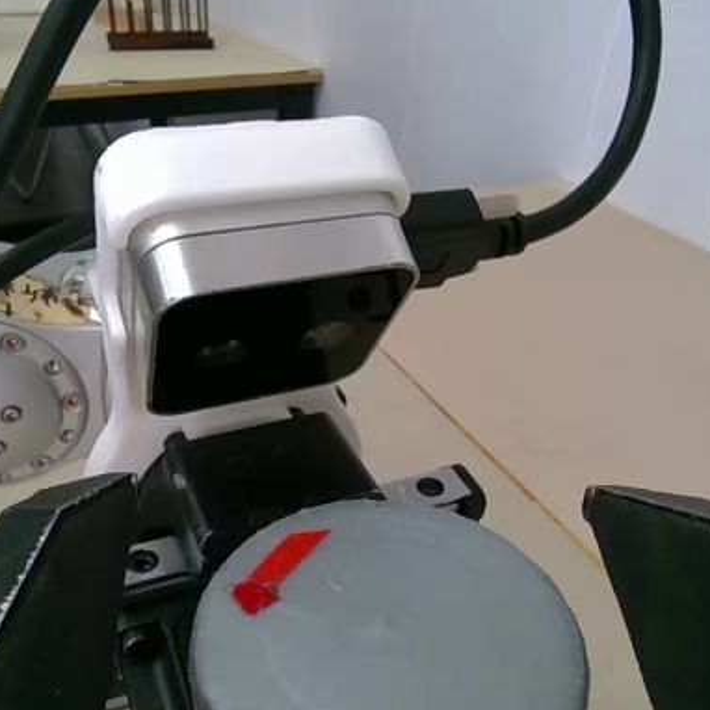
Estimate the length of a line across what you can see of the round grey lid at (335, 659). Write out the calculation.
True span ≈ 4.8 cm
Edge pixels: (191, 653), (587, 671)
Span in the image = √((587 − 191)² + (671 − 653)²) = 396 px
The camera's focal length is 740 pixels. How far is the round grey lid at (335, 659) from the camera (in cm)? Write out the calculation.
Distance = focal length × true span / span in the image = 740 × 4.8 / 396 = 9.0 cm
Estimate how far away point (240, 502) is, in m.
0.133
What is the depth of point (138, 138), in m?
0.107
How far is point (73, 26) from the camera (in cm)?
11.2
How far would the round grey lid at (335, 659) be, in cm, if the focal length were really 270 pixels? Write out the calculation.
Distance = focal length × true span / span in the image = 270 × 4.8 / 396 = 3.3 cm
